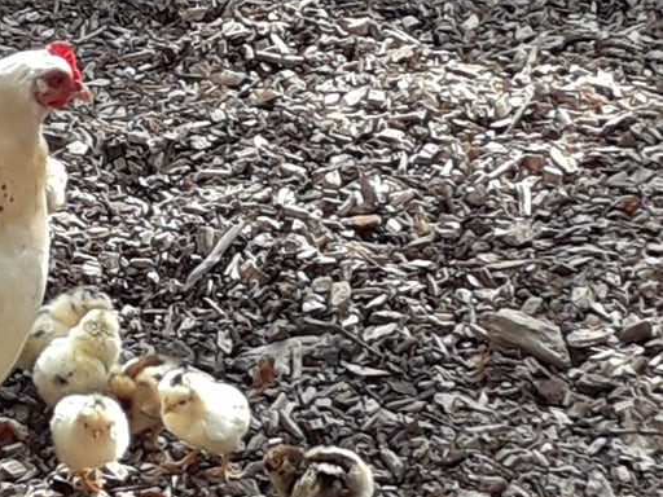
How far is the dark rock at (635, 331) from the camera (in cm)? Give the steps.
Edge pixels: (618, 338), (653, 325)
Physical size ≈ 8.4 cm
Size in the image = √((653 - 618)² + (338 - 325)²) = 37 px
Focal length ≈ 1370 px
Distance from the camera = focal length · physical size / size in the image = 1370 · 8.4 / 37 = 311.0 cm
